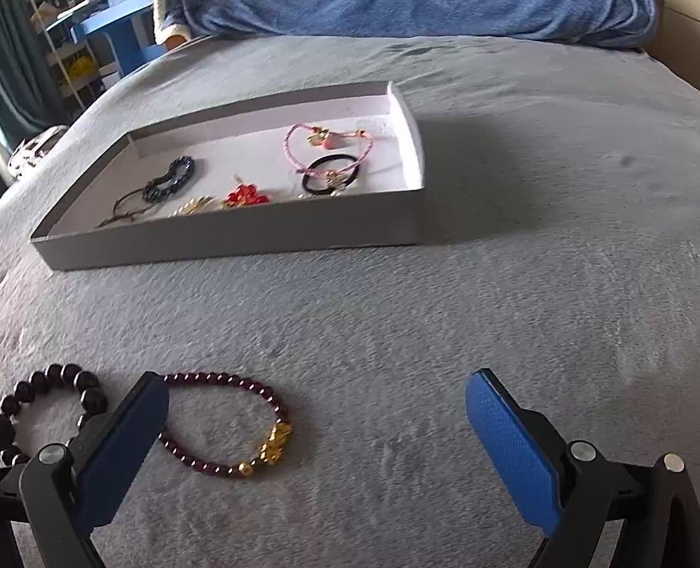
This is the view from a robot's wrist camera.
The tray at pixel column 227, row 243 appears at a camera distance of 0.211 m.
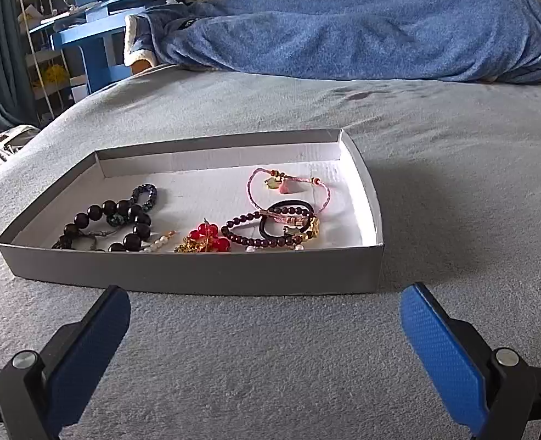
The rolled blue blanket at pixel column 365, row 27 appears at a camera distance of 0.810 m.
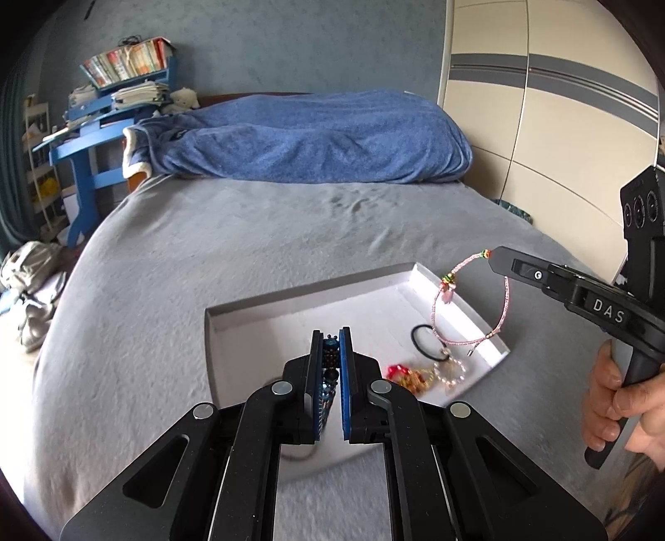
The shallow white tray at pixel column 232, row 333 appears at a camera distance of 0.273 m.
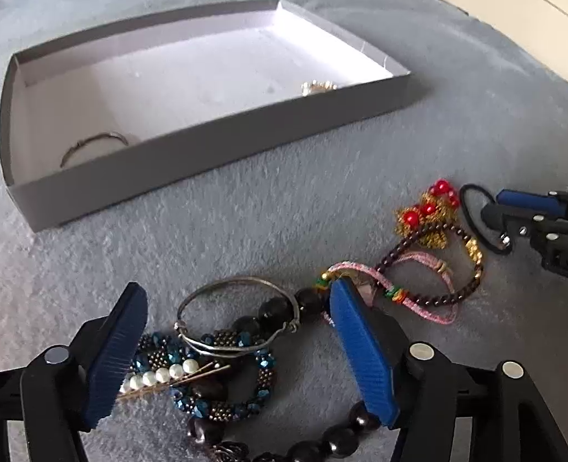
The grey tray at pixel column 207, row 145 appears at a camera distance of 0.174 m.
